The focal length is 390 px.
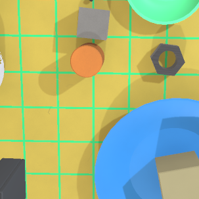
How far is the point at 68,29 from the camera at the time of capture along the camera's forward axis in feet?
1.41

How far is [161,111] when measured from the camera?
0.42 meters

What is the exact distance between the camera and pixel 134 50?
0.43 m

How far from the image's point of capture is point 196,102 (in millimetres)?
412

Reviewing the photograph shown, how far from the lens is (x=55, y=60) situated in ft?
1.43

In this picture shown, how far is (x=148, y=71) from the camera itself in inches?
17.03

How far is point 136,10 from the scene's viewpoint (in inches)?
15.73

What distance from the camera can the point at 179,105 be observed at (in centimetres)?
41.8

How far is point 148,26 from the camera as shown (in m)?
0.42
